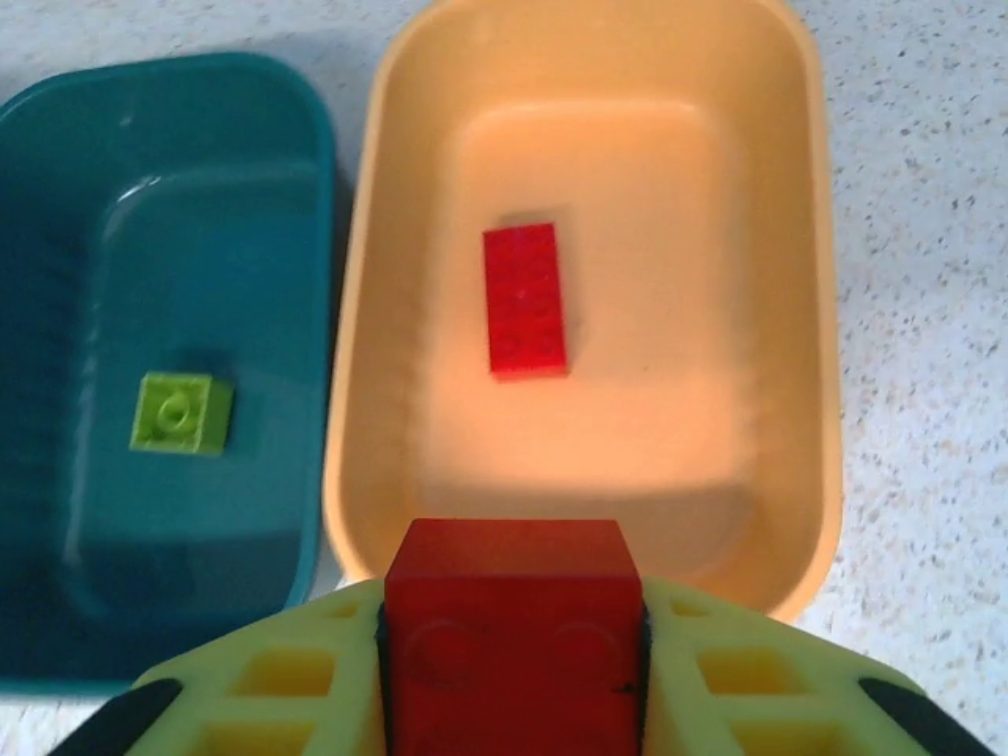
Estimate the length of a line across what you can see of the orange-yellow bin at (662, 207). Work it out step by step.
Physical size ~ 16.4 cm
Edges: (346, 273), (836, 315)
Size in pixels = sqrt((836 - 346)**2 + (315 - 273)**2) = 492 px
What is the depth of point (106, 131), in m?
0.274
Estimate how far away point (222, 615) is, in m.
0.263
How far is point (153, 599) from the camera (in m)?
0.269
